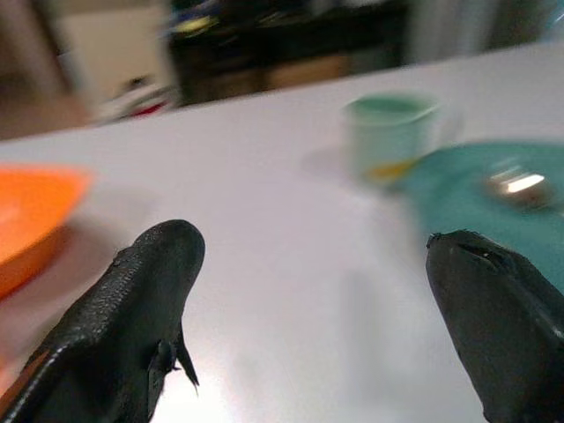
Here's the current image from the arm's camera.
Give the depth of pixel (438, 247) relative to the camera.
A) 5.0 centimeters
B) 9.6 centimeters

B

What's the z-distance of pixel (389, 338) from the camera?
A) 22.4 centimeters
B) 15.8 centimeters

A

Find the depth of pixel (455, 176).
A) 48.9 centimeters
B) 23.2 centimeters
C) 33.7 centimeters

C

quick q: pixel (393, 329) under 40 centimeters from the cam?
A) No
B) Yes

B

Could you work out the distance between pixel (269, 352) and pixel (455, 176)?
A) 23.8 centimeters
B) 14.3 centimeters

A

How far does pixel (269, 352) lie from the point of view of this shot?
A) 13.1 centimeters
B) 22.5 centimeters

B

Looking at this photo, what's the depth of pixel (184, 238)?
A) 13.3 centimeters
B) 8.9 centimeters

B

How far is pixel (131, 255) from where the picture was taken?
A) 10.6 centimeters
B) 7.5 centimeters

B

